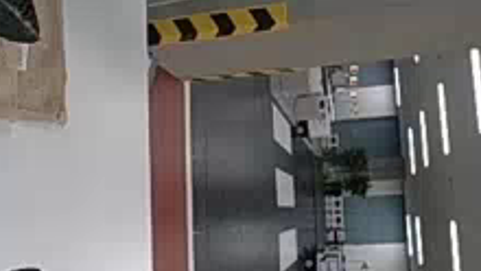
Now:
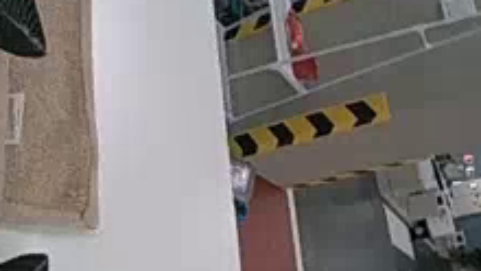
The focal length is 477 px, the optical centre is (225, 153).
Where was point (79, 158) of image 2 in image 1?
[57, 78]
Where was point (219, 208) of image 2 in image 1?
[140, 113]
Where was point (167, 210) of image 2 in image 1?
[106, 114]
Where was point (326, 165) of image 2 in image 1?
[225, 64]
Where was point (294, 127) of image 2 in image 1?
[198, 24]
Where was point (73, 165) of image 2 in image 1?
[53, 83]
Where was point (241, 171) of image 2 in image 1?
[143, 61]
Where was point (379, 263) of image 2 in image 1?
[260, 156]
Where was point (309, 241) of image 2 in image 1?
[199, 132]
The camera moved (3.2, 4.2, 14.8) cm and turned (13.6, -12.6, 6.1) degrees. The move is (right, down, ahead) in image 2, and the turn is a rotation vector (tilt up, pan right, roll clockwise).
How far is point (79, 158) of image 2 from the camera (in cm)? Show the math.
In image 1: (57, 78)
Lens distortion: small
Without the rotation = (57, 78) rotated by (-13.6, 12.6, -6.1) degrees = (168, 205)
Parallax in x = 168 − 79 = 89 px
Pixels from centre = 168 − 225 = -57 px
Depth = (focal length × move right − pixels from centre × move ahead) ÷ parallax = (477 × 3.2 − (-57) × 14.8) ÷ 89 = (1526.4 − (-843.6)) ÷ 89 = 2370 ÷ 89 = 26.6 cm
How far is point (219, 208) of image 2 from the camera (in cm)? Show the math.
In image 1: (140, 113)
Lens distortion: small
Without the rotation = (140, 113) rotated by (-13.6, 12.6, -6.1) degrees = (248, 231)
Parallax in x = 248 − 219 = 29 px
Pixels from centre = 248 − 225 = 23 px
Depth = (focal length × move right − pixels from centre × move ahead) ÷ parallax = (477 × 3.2 − 23 × 14.8) ÷ 29 = (1526.4 − 340.4) ÷ 29 = 1186 ÷ 29 = 40.9 cm
